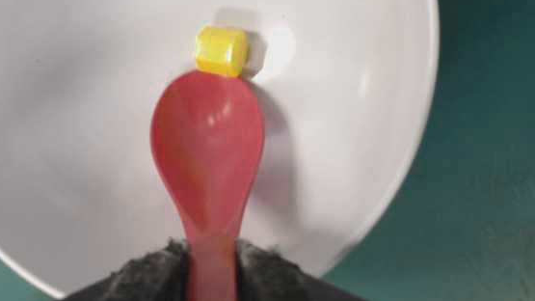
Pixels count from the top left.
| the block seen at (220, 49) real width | 2 cm |
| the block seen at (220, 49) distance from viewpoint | 20 cm |
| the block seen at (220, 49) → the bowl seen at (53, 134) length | 6 cm |
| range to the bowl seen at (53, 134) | 22 cm |
